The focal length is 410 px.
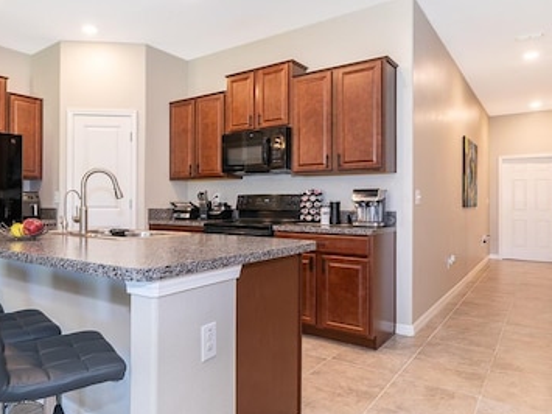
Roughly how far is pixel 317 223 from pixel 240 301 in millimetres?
2335

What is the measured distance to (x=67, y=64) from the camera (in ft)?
14.2

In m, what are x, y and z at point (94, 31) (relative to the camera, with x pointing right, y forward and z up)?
(-1.96, 4.14, 1.86)

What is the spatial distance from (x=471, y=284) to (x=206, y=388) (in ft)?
18.3

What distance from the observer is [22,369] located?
1.15 m

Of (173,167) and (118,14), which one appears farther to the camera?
(173,167)

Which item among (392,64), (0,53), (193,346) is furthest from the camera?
(0,53)

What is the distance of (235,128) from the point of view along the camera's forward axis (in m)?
4.30

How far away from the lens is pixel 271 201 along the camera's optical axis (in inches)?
175

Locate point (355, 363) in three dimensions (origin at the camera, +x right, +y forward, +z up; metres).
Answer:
(0.52, 3.02, -1.10)

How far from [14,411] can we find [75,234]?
1009 mm

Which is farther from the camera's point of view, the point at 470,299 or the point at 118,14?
the point at 470,299

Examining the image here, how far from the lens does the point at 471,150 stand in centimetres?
666

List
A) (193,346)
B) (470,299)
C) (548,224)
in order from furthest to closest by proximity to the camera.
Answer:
1. (548,224)
2. (470,299)
3. (193,346)

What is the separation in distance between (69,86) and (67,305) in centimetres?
325

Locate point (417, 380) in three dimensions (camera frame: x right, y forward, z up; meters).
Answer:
(0.86, 2.79, -1.10)

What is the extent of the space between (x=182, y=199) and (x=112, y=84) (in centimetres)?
159

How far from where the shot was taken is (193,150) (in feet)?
15.4

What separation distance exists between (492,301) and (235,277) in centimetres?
447

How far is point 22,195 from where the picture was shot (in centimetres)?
407

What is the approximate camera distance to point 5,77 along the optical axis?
168 inches

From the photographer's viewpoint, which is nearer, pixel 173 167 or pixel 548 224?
pixel 173 167

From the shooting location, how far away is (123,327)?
1746mm
